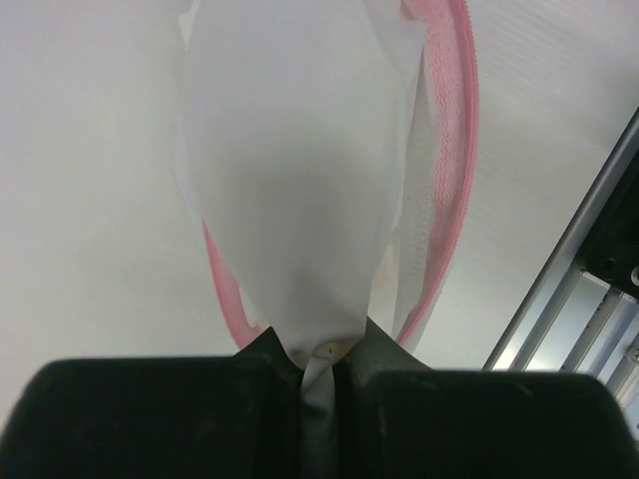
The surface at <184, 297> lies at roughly 239 mm from the camera.
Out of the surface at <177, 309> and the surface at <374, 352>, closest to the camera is the surface at <374, 352>.
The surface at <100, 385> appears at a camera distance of 33 mm.
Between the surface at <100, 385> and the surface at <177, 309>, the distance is 221 mm.
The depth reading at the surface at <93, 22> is 222 mm.
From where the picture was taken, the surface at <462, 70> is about 216 mm away.
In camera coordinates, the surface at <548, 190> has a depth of 236 mm.
